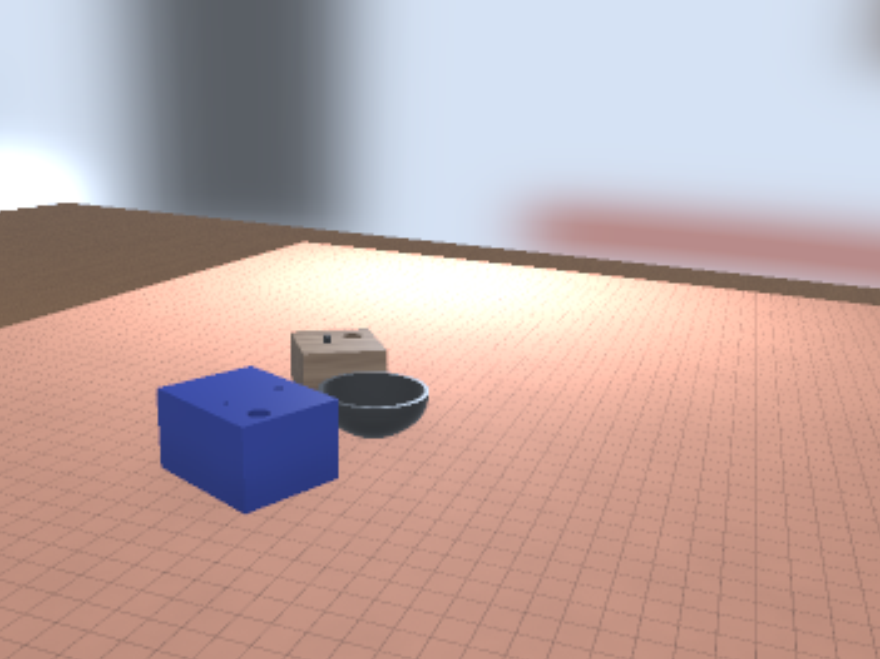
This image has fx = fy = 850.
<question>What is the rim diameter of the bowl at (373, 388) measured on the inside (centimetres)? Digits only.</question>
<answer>9.3</answer>
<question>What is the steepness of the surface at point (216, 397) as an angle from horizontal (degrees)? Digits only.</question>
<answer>0</answer>
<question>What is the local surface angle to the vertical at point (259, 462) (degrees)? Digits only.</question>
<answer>0</answer>
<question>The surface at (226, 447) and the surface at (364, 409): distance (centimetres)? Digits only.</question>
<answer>14.3</answer>
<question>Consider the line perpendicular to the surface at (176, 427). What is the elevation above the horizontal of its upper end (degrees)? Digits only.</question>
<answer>0</answer>
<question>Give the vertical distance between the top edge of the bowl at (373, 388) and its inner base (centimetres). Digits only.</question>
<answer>3.2</answer>
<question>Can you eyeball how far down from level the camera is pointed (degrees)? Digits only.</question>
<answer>15</answer>
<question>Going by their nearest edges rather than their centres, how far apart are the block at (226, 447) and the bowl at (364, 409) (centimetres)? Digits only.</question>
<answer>4.3</answer>
